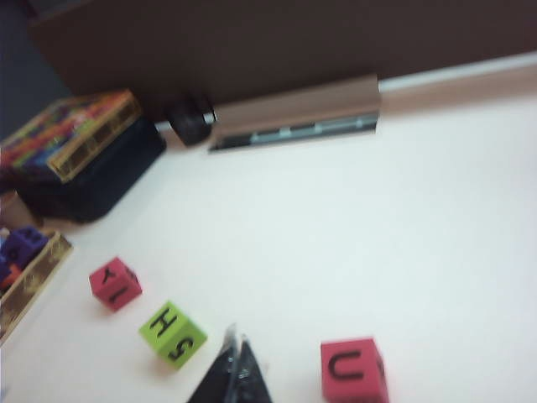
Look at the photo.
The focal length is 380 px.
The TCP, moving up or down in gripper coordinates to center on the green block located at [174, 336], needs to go 28.5 cm down.
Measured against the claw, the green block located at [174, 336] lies left.
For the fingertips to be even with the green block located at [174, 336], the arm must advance 23.2 cm.
